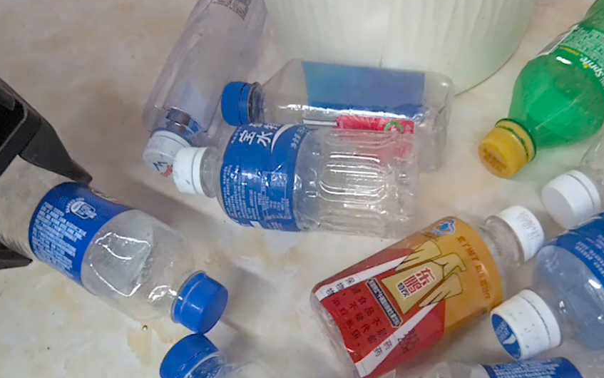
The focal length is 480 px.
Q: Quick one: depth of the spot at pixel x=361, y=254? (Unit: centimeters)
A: about 31.8 cm
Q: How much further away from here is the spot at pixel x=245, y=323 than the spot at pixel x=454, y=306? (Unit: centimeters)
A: about 6.7 cm
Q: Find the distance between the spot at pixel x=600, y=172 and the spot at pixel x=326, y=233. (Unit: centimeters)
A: about 17.5 cm
